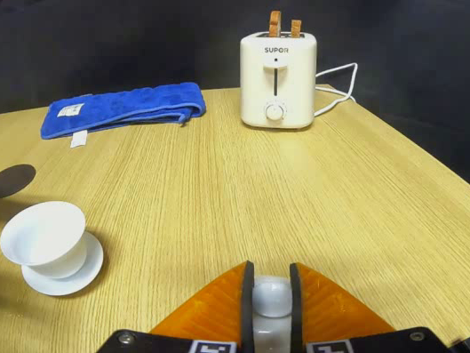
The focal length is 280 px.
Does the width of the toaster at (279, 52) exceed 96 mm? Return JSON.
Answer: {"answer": true}
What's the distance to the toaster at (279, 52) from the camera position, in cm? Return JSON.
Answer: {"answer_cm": 44.0}
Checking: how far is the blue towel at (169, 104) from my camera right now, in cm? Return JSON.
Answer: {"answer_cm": 55.3}
